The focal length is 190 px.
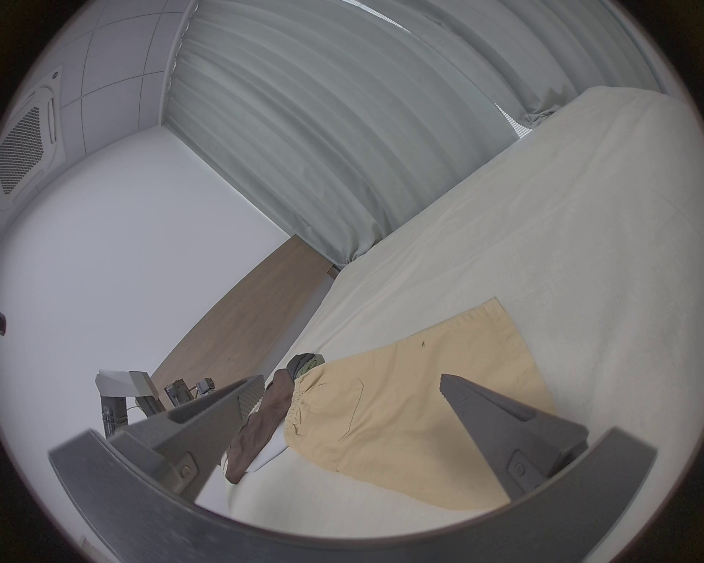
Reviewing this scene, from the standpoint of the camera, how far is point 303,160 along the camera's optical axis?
1.053 metres

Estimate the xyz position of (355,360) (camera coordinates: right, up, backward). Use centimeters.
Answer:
(0.8, -16.3, -37.9)

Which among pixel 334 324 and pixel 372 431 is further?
pixel 334 324

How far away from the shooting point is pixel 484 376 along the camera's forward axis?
183mm

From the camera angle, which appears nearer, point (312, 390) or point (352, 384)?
point (352, 384)

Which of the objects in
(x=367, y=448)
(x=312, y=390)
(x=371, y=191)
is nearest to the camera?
(x=367, y=448)

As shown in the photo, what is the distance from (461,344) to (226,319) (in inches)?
43.01

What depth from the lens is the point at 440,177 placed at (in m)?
0.862

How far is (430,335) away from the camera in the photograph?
11.90 inches

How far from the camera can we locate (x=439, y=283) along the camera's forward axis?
0.399m

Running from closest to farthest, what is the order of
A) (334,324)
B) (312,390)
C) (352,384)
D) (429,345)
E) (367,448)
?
1. (367,448)
2. (429,345)
3. (352,384)
4. (312,390)
5. (334,324)

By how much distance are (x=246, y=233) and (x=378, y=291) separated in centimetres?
114.9

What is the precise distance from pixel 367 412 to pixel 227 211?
62.10 inches

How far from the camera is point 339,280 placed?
1.269m

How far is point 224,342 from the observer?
86.7cm

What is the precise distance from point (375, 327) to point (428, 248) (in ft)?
0.992

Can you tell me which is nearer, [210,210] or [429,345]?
[429,345]

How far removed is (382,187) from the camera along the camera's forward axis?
3.329 feet

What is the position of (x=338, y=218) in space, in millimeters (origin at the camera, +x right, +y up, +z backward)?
(-86, 433, -1254)

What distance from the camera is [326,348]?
63.5cm

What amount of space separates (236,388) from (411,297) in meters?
0.430

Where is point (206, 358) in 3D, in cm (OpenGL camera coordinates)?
(-73.3, -38.5, -78.0)

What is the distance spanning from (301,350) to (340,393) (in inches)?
20.08
